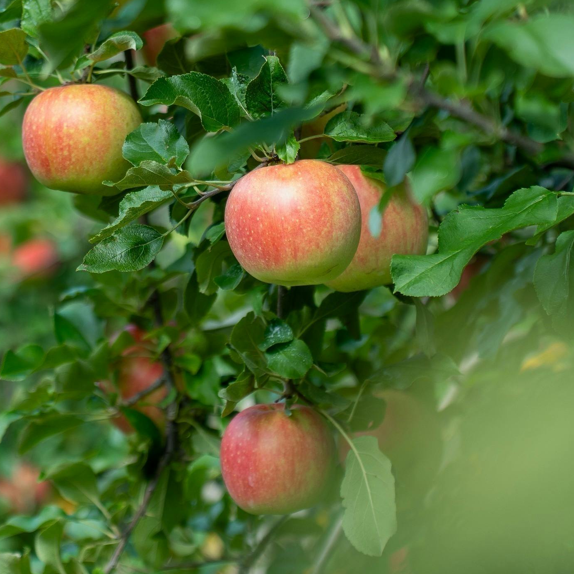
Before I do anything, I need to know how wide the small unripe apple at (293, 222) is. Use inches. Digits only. 2.8
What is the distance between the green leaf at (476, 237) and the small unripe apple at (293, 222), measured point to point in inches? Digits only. 3.6
